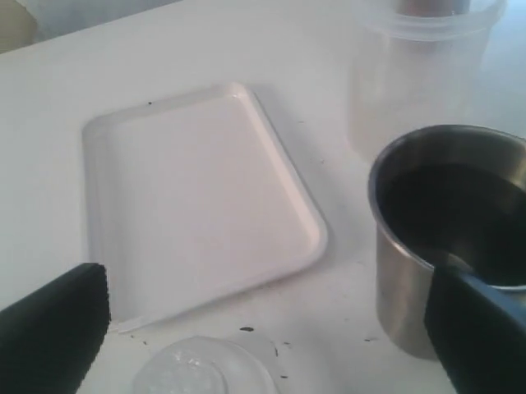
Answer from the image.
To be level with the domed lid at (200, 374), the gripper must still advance 6.6cm.
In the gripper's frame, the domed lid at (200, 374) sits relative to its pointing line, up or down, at 10.2cm down.
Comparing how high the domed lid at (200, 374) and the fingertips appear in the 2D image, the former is lower.
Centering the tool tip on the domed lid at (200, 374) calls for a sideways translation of 3.4cm to the left.
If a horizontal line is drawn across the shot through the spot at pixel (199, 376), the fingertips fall above it.
